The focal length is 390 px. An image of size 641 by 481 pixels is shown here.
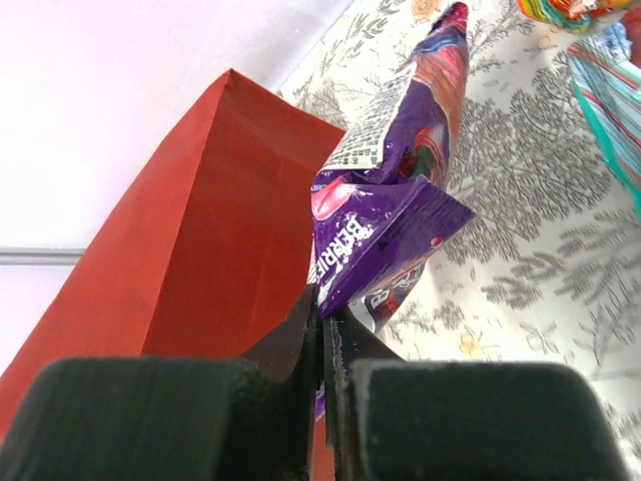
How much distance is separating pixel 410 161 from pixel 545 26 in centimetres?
17.1

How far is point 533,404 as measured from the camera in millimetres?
32

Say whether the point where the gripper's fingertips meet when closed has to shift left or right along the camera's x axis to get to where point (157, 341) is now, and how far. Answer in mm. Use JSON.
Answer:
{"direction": "left", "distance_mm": 81}

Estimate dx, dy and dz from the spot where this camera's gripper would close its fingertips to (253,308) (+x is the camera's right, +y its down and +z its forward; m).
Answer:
(-0.040, 0.018, 0.079)

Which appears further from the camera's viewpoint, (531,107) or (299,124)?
(299,124)

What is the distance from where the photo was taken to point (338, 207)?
0.359 feet

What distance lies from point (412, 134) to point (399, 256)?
37mm

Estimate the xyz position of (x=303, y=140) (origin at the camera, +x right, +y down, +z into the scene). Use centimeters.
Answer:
(-1.5, -8.0, 30.1)

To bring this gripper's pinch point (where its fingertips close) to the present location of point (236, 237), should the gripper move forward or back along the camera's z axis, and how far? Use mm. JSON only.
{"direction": "forward", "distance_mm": 85}

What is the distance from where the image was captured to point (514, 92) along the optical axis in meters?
0.226

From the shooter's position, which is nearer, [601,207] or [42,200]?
[601,207]

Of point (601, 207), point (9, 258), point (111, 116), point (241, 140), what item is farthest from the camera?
point (9, 258)

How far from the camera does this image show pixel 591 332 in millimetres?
191

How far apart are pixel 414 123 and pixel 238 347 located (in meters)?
0.156

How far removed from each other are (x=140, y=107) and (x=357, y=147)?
16.07 inches

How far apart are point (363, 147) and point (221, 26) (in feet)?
1.046

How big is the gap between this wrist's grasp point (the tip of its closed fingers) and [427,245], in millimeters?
55

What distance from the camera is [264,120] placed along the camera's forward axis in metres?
0.284

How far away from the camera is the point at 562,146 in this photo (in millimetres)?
205

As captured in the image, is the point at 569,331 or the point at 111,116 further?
the point at 111,116

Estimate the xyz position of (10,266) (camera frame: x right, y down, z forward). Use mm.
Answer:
(-613, 41, 757)

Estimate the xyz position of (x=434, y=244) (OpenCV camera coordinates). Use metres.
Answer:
(0.030, 0.000, 0.107)

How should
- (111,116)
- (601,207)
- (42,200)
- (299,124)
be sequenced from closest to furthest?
(601,207) → (299,124) → (111,116) → (42,200)

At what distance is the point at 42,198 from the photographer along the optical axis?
58.0 cm

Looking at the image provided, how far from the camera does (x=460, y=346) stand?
0.247m

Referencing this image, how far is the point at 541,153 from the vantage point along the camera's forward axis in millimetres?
213

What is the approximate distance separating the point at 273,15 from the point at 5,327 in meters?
0.755
